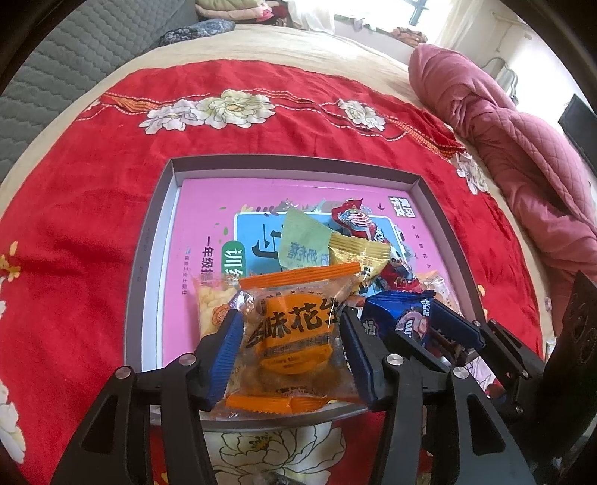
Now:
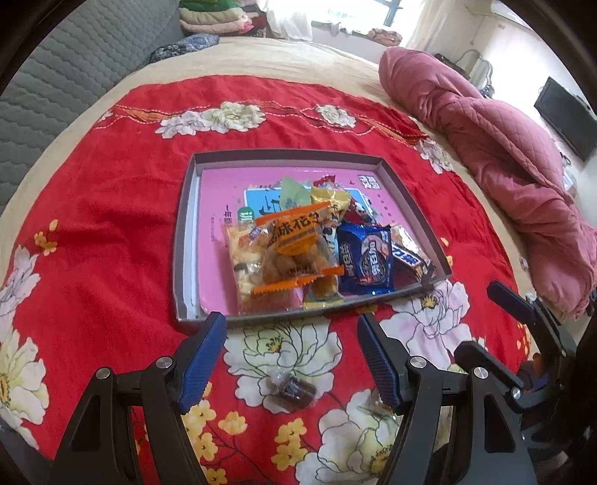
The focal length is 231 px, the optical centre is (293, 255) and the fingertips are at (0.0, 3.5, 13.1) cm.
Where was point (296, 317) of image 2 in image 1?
[289, 420]
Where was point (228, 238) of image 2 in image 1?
[199, 304]
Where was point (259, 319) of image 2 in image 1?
[240, 423]
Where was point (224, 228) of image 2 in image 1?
[195, 285]
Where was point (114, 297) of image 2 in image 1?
[67, 356]
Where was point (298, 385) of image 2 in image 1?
out of view
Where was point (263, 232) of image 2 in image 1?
[250, 302]
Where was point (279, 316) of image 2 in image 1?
[266, 420]
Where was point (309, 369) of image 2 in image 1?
[301, 466]
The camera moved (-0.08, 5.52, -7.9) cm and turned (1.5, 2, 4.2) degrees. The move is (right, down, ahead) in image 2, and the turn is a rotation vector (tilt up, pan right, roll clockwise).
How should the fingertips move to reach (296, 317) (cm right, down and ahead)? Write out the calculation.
Same point in image 1: (289, 420)
Lens distortion: too large to triangulate
Estimated depth ≈ 19.5 cm
Right of the camera ≈ 0.2 cm
Down from the camera ≈ 5.4 cm
Offset = (right, down, depth) - fingertips = (0.2, 5.4, 19.5) - (0.0, 3.5, 13.1) = (0.2, 1.9, 6.4) cm
Between the fingers? no
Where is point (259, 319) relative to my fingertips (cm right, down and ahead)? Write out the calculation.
Same point in image 1: (240, 423)
Lens distortion: too large to triangulate
Estimated depth ≈ 17.9 cm
Right of the camera ≈ -2.8 cm
Down from the camera ≈ 5.1 cm
Offset = (right, down, depth) - fingertips = (-2.8, 5.1, 17.9) - (0.0, 3.5, 13.1) = (-2.8, 1.6, 4.8) cm
Between the fingers? no
